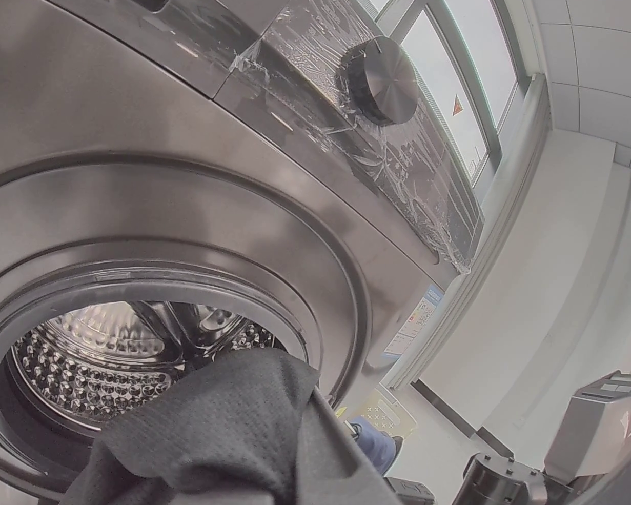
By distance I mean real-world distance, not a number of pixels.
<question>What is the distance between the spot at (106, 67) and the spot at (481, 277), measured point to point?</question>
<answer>About 8.0 ft.</answer>
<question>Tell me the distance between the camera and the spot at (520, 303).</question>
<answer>Maybe 6.2 ft.</answer>
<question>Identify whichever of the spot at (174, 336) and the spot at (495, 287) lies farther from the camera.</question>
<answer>That's the spot at (495, 287).</answer>
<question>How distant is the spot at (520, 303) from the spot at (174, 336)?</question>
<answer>About 7.9 ft.</answer>
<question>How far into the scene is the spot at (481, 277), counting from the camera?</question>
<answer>About 6.6 ft from the camera.</answer>
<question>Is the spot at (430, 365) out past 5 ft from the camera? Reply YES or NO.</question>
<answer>YES</answer>
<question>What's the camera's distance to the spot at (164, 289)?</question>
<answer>I'd say 0.5 ft.</answer>
